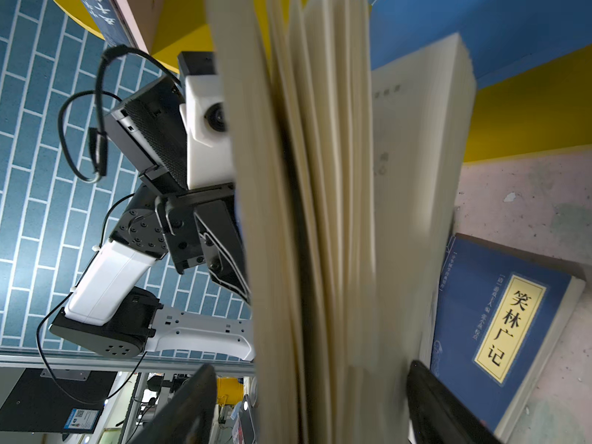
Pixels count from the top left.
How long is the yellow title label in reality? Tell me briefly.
The length of the yellow title label is about 9 centimetres.
